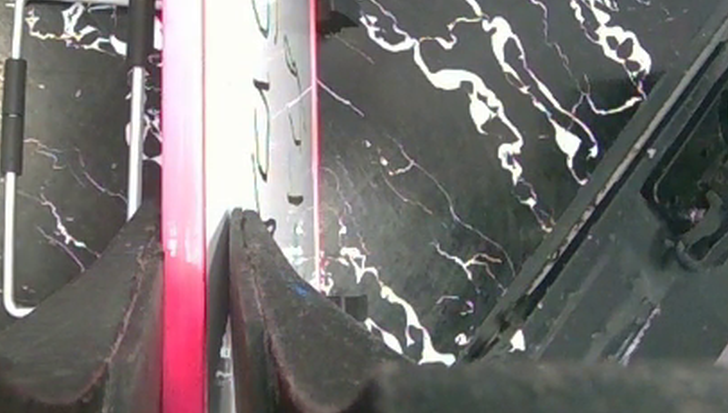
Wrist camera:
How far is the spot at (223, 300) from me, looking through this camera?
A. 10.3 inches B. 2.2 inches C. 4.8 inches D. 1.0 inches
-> C
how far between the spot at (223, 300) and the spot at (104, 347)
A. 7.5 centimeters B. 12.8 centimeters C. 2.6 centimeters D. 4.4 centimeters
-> D
